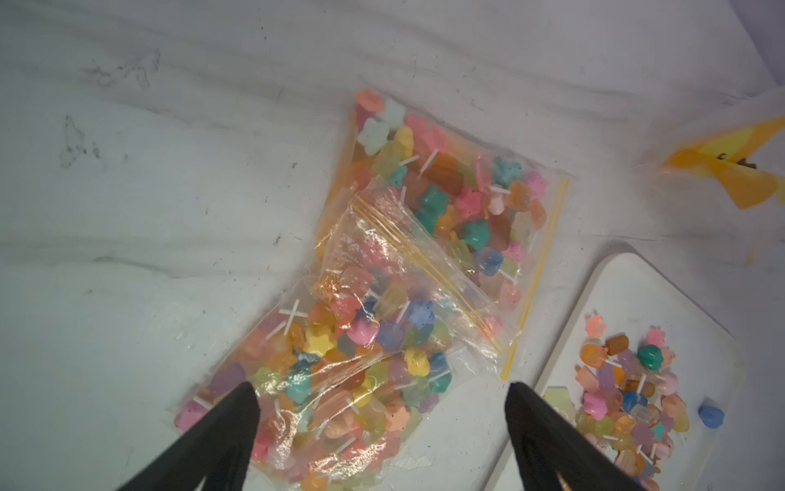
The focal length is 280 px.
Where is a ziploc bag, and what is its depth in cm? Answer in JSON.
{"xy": [377, 333], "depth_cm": 20.8}
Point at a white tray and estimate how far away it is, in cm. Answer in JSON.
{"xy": [628, 292], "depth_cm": 27.9}
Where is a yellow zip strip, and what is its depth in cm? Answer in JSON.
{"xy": [565, 181], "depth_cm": 25.1}
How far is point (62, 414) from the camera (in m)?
0.176
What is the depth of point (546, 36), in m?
0.233
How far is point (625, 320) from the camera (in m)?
0.284
